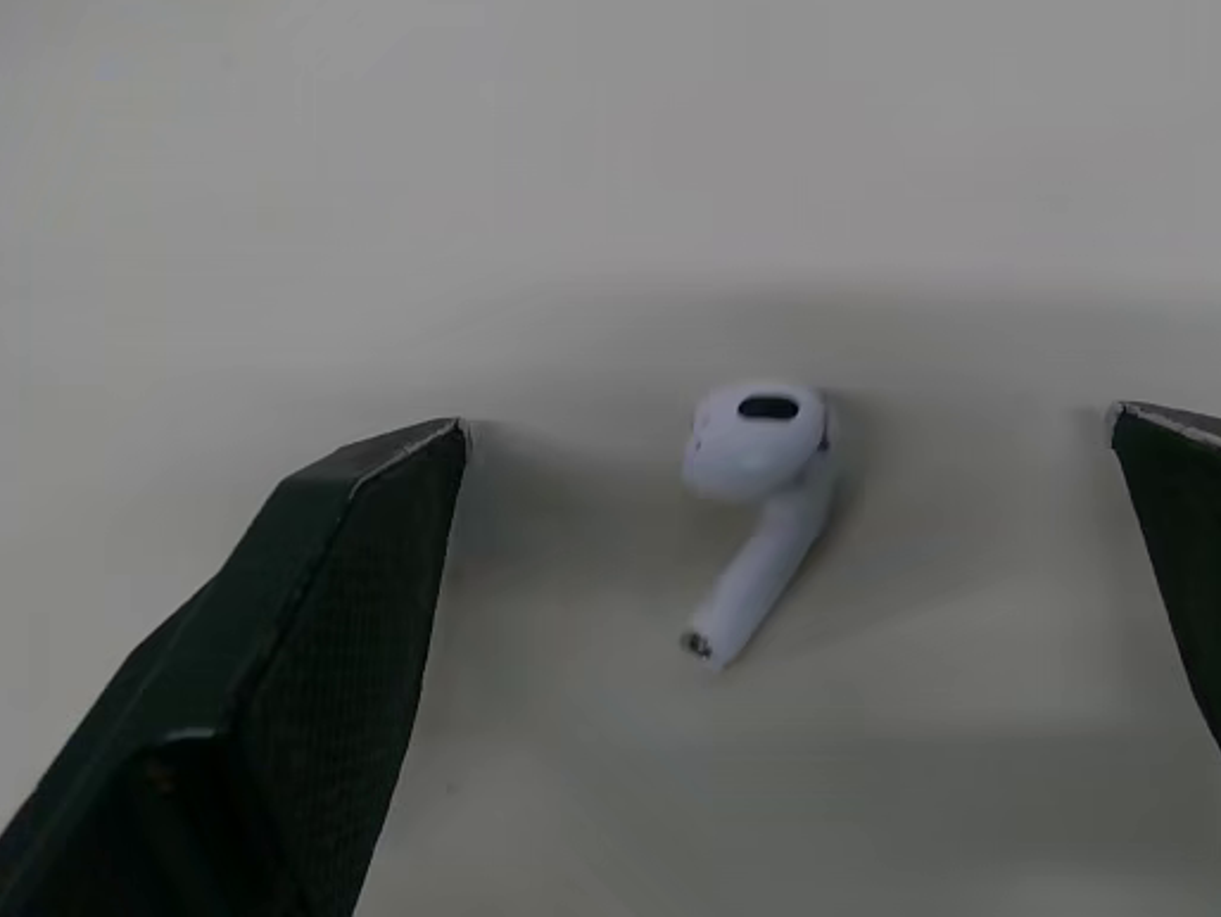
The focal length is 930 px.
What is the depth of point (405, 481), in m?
0.083
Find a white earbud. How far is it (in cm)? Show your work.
Position in the image: (763, 435)
Edge pixels: (760, 383), (760, 623)
Size in the image = 623 - 383 = 240 px
Physical size ≈ 2.5 cm
Depth = focal length · physical size / size in the image = 930 · 2.5 / 240 = 9.7 cm
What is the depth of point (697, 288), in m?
0.104
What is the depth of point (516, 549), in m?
0.100
